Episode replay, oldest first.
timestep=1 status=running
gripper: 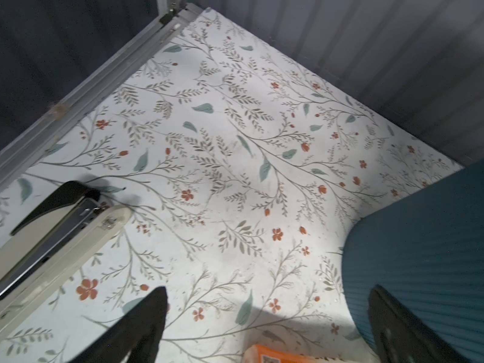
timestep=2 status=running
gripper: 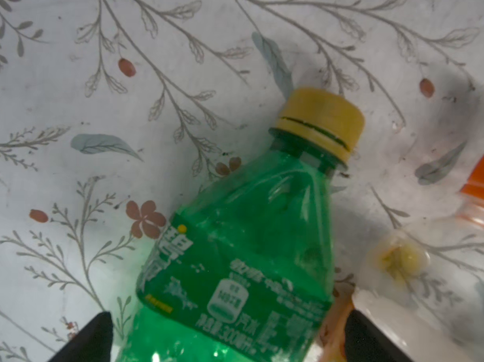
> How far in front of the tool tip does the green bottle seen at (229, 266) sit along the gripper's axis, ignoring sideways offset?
roughly 0.008 m
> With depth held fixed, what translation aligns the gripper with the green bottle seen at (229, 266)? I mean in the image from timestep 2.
right 0.002 m / up 0.020 m
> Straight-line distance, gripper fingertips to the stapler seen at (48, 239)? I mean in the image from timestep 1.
roughly 0.218 m
